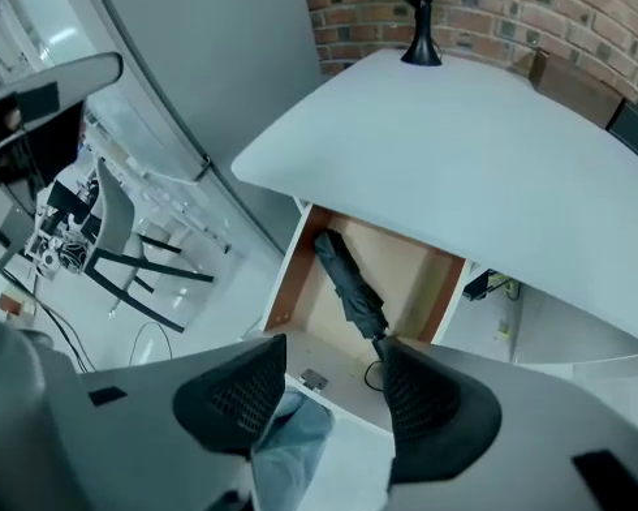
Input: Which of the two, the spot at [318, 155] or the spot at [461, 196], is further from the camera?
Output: the spot at [318, 155]
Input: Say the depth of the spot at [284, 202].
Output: 62.1 cm
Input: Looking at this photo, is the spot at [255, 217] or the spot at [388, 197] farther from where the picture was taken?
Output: the spot at [255, 217]
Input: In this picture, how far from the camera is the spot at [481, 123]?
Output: 17.8 cm
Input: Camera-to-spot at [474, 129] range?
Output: 17.5 cm
